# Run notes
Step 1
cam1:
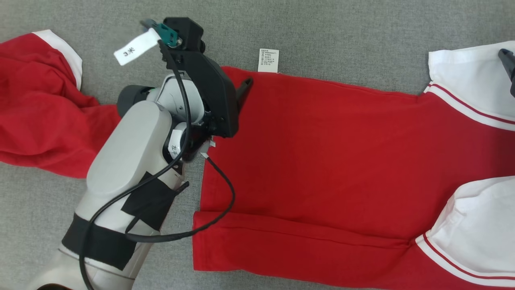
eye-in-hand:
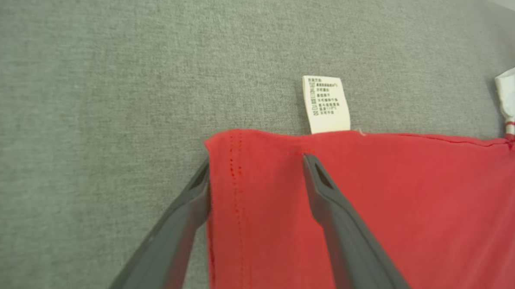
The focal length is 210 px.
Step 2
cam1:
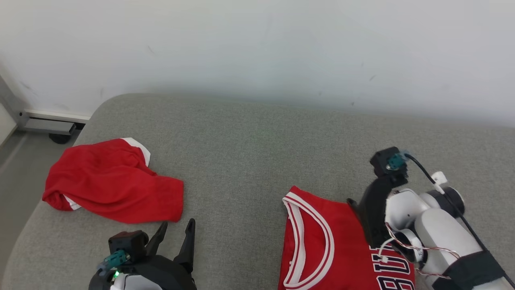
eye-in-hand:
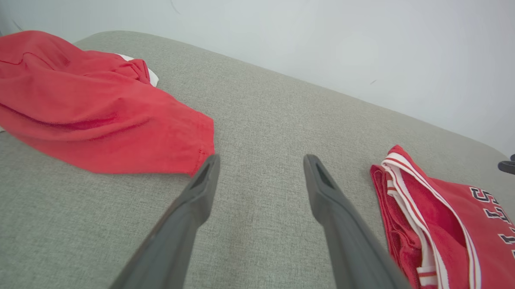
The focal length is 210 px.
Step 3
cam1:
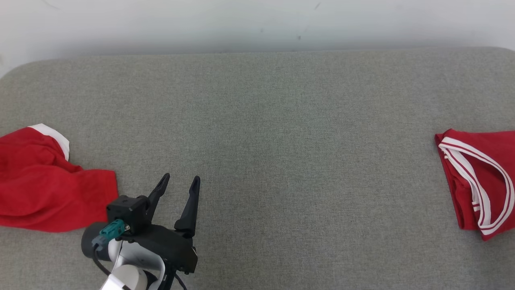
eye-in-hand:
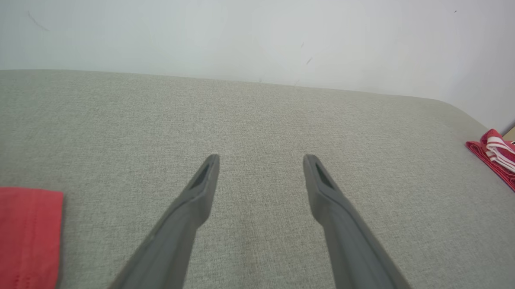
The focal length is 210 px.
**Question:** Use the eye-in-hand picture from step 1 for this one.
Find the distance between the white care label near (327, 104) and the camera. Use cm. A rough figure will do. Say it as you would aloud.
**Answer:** twelve centimetres

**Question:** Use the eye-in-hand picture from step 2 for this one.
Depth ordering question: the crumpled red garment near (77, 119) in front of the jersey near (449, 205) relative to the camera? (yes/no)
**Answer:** yes

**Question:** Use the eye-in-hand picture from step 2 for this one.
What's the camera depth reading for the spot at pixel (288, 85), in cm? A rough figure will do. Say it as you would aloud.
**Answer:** thirty-nine centimetres

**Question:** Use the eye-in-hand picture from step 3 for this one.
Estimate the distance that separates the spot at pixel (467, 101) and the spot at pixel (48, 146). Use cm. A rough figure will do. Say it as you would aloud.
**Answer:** one hundred nineteen centimetres

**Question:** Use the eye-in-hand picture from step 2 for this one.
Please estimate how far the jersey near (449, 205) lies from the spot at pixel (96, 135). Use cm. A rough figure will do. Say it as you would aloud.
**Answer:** thirty-four centimetres

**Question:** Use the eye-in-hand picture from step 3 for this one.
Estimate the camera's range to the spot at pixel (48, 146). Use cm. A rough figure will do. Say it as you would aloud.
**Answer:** nineteen centimetres

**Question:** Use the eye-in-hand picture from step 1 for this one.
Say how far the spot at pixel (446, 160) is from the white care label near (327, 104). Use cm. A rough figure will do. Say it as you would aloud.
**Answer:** ten centimetres

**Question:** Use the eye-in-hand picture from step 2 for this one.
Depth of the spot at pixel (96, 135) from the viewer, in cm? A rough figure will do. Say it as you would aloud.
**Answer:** seventeen centimetres

